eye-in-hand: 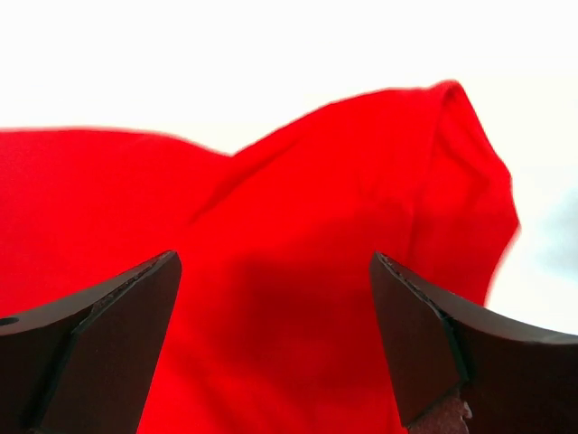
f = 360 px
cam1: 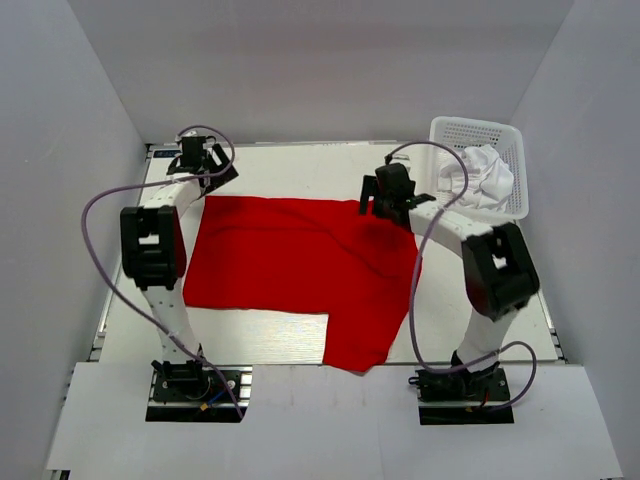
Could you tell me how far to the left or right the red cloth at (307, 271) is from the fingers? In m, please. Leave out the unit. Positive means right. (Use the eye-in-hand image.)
0.017

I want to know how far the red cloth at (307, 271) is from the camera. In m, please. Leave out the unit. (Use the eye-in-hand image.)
0.204

